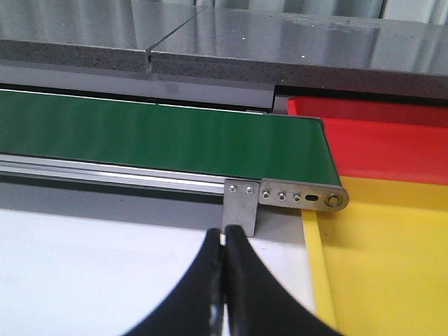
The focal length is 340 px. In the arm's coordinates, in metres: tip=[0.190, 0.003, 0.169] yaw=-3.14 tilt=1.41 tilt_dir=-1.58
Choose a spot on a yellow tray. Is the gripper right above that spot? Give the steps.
Yellow tray: at (379, 251)
Spot straight below the gripper: below the image
Error right in the image ≈ 0.154 m
Error up in the image ≈ 0.167 m
Image right, in the arm's axes = (cos(yaw), sin(yaw)) = (cos(-3.14), sin(-3.14)) = (-1.000, -0.002)
Image up, in the arm's axes = (-sin(yaw), cos(yaw)) = (0.002, -1.000)
Move = error right · image right + error up · image up = 0.154 · (-1.000, -0.002) + 0.167 · (0.002, -1.000) = (-0.154, -0.167) m
Goal = tip + move = (0.190, 0.003) + (-0.154, -0.167) = (0.036, -0.164) m
Length of the move = √((-0.154)² + (-0.167)²) = 0.227 m
Lined up (within 0.02 m)? 0.227 ≥ 0.02, so no
